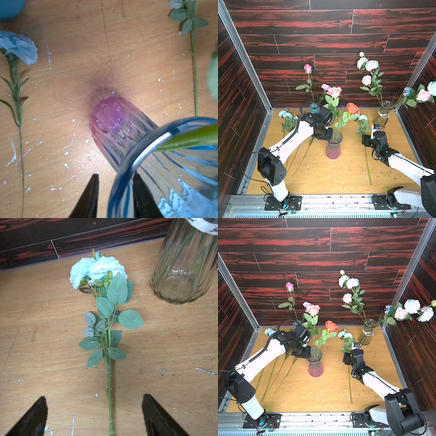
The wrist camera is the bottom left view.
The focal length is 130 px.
Question: Must the jaws be moved left so they line up with the single blue flower seen at (99,269)? Reply YES or NO.
Answer: NO.

Question: Homework: given the wrist camera view, must the robot's hand move up or down to point directly at the single blue flower seen at (99,269)?
Answer: up

Question: Please report the distance between the lens and the single blue flower seen at (99,269). [metres] Number only.
Answer: 0.246

